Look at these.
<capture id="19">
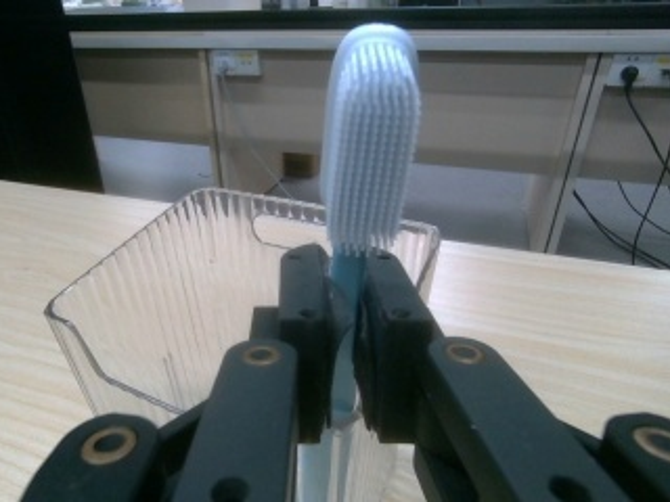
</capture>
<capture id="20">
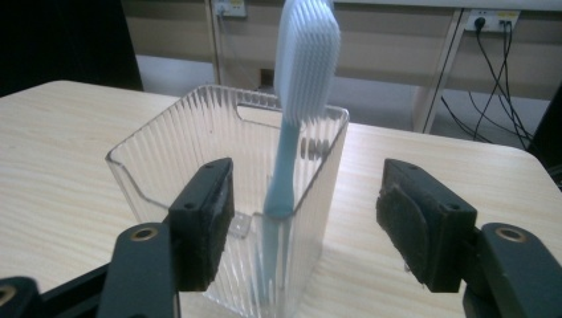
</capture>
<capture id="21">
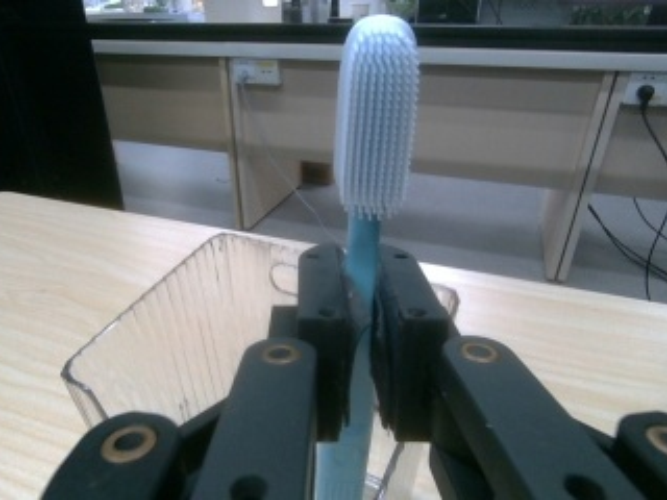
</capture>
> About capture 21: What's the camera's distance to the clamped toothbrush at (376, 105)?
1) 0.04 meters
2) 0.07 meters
2
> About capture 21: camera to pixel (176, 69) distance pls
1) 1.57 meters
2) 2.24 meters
1
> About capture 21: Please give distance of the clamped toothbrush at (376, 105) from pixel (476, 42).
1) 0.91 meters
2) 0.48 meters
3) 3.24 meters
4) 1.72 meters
1
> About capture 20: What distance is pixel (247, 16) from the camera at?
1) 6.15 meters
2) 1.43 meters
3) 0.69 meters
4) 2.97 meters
2
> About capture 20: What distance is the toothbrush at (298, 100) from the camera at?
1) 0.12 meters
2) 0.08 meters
2
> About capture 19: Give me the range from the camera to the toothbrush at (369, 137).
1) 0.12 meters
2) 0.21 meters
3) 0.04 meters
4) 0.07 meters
4
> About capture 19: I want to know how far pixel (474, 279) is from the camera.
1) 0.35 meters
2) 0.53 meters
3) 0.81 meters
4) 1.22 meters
1
